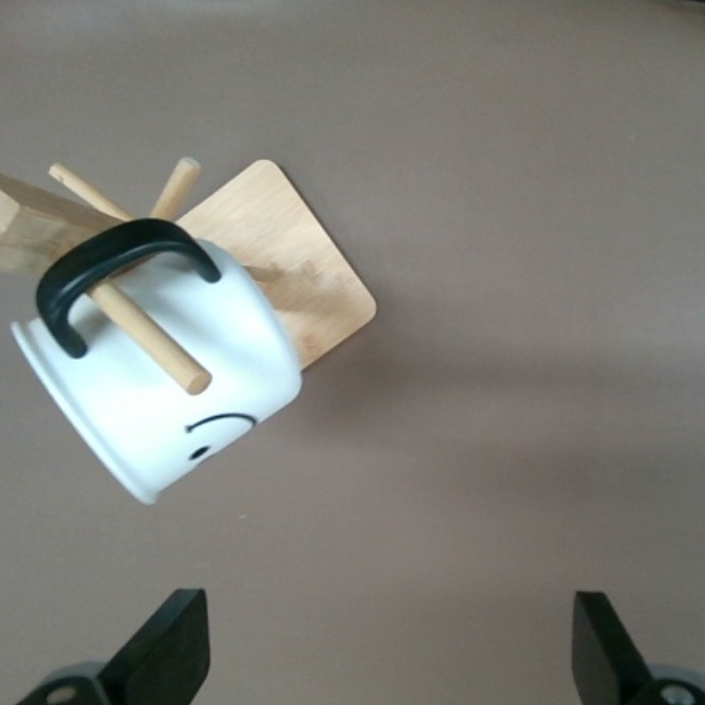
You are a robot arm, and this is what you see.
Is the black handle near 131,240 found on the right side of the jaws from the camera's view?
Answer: No
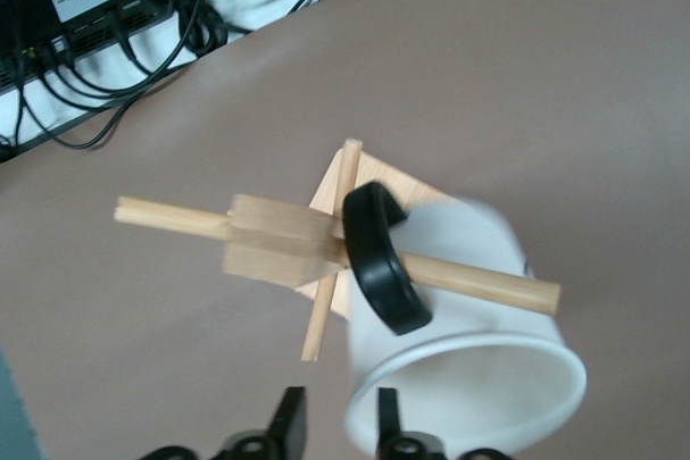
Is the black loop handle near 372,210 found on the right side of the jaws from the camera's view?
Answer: Yes
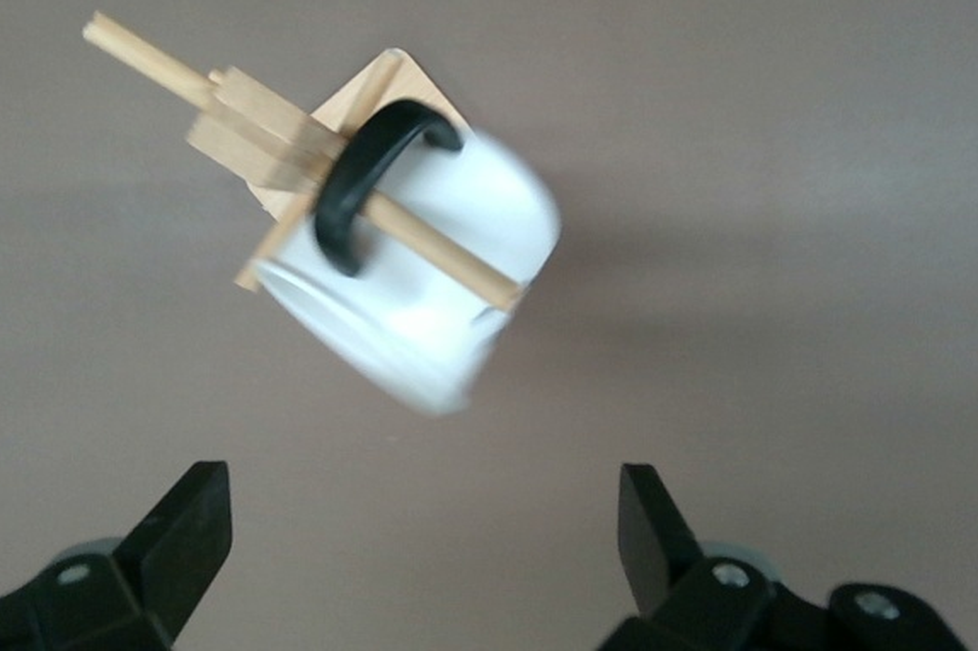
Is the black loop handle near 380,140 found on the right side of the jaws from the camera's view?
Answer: No
